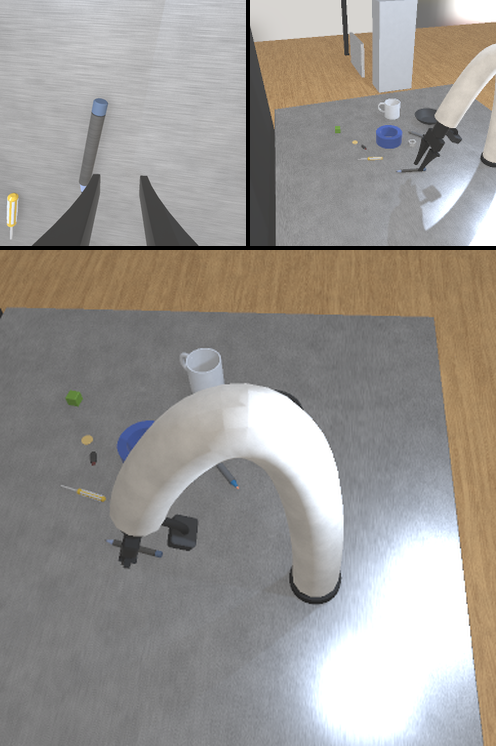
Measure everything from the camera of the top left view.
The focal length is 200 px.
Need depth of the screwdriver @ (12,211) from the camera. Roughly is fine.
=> That's 25 cm.
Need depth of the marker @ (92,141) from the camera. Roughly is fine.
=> That's 18 cm.
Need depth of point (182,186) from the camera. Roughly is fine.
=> That's 20 cm.
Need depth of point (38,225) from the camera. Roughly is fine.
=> That's 28 cm.
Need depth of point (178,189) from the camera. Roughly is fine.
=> That's 21 cm.
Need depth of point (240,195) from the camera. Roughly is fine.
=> That's 20 cm.
